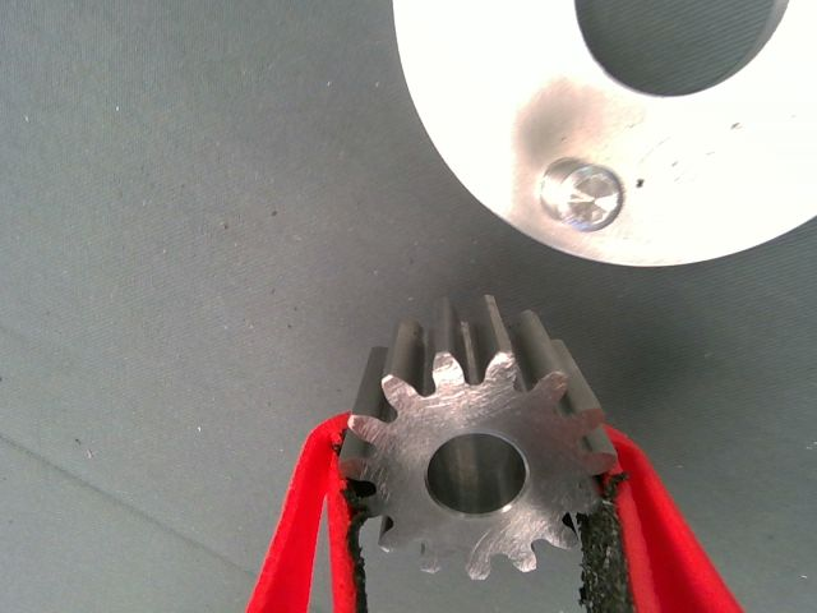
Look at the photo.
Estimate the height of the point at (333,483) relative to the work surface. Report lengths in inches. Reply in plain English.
Its height is 3.1 inches.
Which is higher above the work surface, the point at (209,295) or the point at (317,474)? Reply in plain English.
It's the point at (317,474).
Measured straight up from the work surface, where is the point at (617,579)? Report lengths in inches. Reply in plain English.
Its height is 3.4 inches.
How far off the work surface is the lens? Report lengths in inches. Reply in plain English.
The camera is at 5.6 inches.
